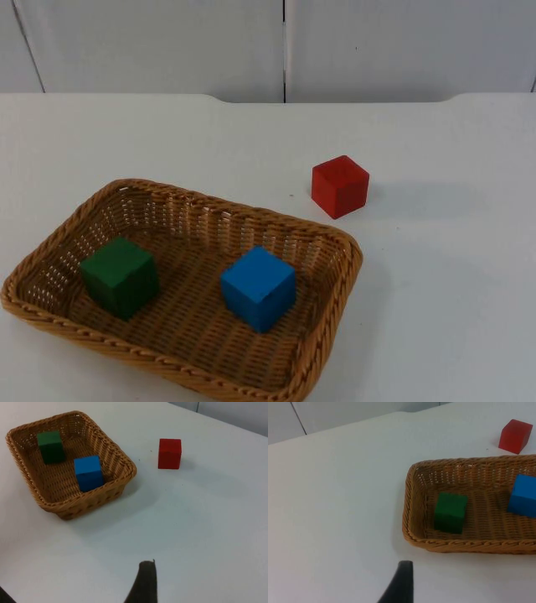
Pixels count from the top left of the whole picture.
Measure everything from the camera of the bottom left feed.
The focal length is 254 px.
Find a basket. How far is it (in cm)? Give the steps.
Pixel: (126, 469)
Endpoints: (26, 483), (111, 439)
Apparent span = √((111 - 26)² + (483 - 439)²) = 96 px
True span ≈ 19.8 cm
Depth = focal length × true span / apparent span = 254 × 19.8 / 96 = 52.4 cm
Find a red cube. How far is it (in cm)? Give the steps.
Pixel: (169, 453)
Endpoints: (169, 468), (170, 439)
Apparent span = √((170 - 169)² + (468 - 439)²) = 29 px
True span ≈ 6.6 cm
Depth = focal length × true span / apparent span = 254 × 6.6 / 29 = 57.8 cm
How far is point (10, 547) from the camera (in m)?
0.45
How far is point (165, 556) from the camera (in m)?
0.44
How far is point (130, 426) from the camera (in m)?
0.71
